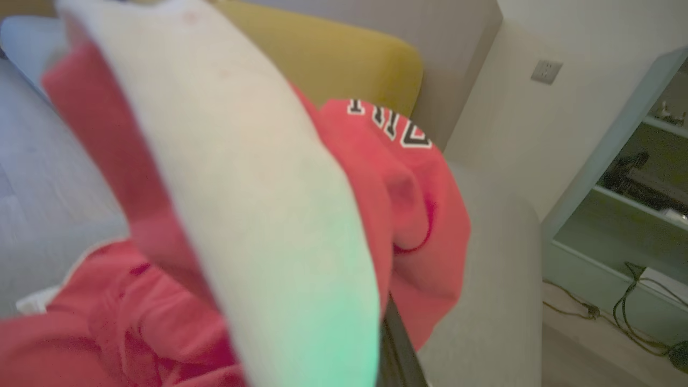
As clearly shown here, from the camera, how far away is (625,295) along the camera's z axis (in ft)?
3.08

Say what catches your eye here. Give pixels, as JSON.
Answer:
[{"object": "clothing", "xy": [418, 215]}, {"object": "grey socket plate", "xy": [546, 72]}, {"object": "mustard-yellow upholstered cushion", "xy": [332, 48]}]
